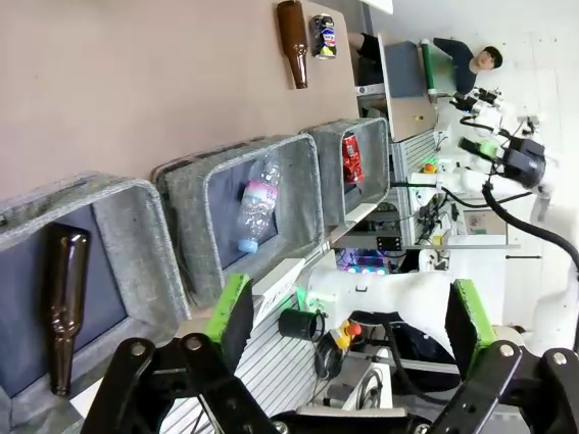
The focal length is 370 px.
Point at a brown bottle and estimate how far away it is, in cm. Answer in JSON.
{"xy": [289, 10], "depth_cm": 70.7}
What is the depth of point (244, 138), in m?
0.650
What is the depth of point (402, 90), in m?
1.974
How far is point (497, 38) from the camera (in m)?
3.209
